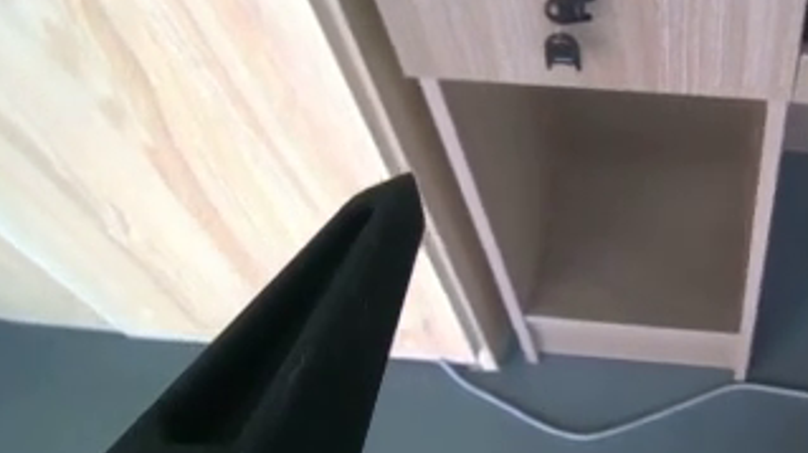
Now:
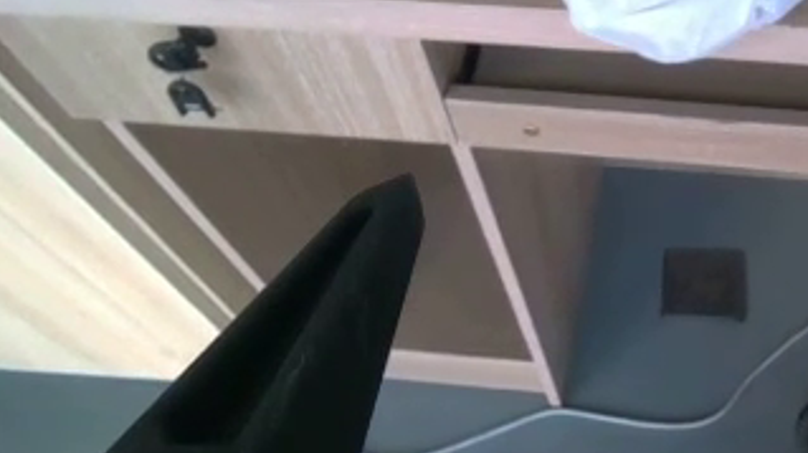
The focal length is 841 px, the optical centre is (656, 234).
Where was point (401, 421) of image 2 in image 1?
[594, 396]
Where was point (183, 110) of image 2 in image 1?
[551, 63]
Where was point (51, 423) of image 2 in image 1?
hidden
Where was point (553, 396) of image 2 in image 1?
[741, 370]
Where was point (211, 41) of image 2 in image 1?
out of view
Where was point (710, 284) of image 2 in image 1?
out of view
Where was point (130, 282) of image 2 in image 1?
hidden
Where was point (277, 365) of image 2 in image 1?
on the gripper
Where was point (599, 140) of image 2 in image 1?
out of view
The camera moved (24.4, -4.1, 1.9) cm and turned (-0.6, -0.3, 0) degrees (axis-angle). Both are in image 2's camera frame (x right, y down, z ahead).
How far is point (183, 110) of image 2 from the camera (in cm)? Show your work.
Same point in image 1: (551, 63)
Lens distortion: small
Corrected for the turn = (551, 63) rotated by (0.6, 0.3, 0) degrees = (555, 54)
Shift in x = 555 - 183 = 372 px
Pixels from centre = 555 - 656 = -101 px
Depth = (focal length * move right - pixels from centre * move ahead) / shift = (841 * 24.4 - (-101) * 1.9) / 372 = (20520.4 - (-191.9)) / 372 = 20712.3 / 372 = 55.7 cm
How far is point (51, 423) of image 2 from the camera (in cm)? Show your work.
Same point in image 1: hidden, so can't triangulate
Depth: about 109.6 cm
